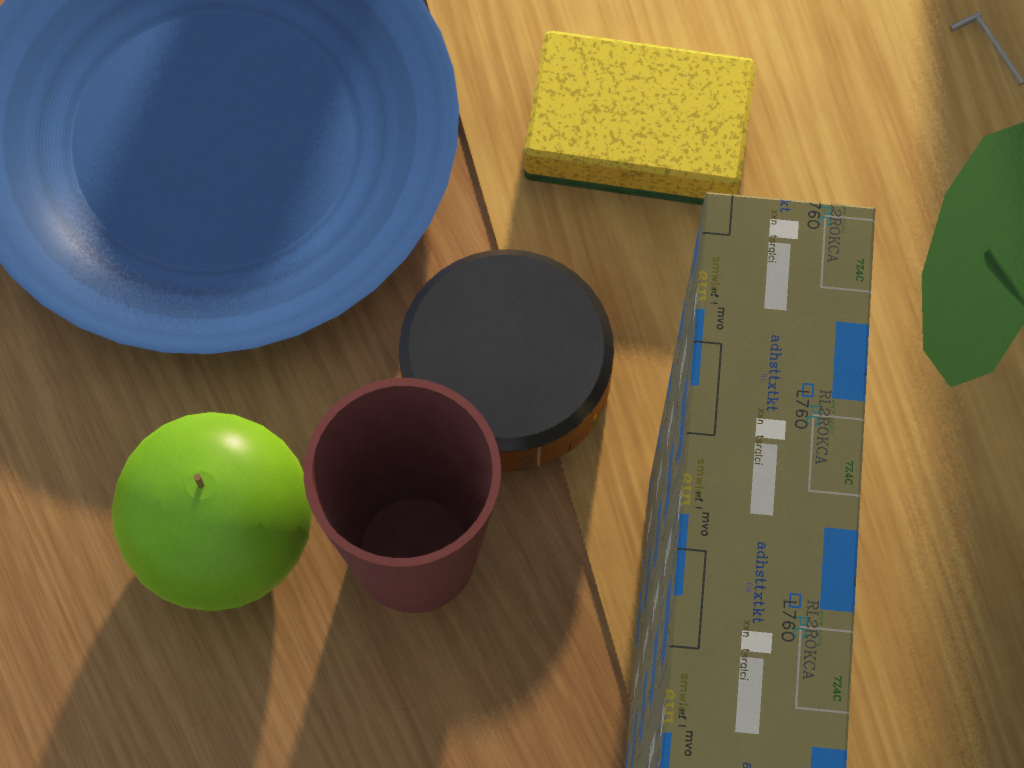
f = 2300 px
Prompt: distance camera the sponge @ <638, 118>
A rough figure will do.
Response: 94 centimeters

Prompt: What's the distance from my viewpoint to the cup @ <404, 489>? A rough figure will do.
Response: 91 centimeters

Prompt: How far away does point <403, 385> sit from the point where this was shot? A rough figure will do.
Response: 82 centimeters

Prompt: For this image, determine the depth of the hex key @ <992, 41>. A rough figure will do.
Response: 98 centimeters

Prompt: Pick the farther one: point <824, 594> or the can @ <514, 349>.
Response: the can @ <514, 349>

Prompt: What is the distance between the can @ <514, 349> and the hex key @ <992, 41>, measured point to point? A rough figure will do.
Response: 26 centimeters

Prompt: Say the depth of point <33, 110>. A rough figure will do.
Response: 97 centimeters

